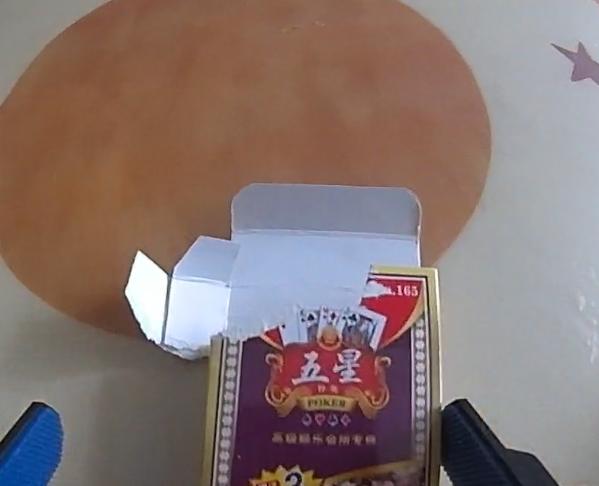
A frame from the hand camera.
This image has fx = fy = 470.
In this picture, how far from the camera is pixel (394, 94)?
7.0 inches
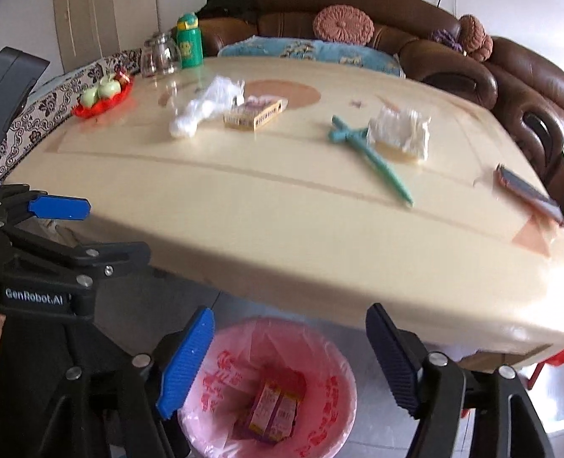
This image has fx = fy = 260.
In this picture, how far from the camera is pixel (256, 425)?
15.1 inches
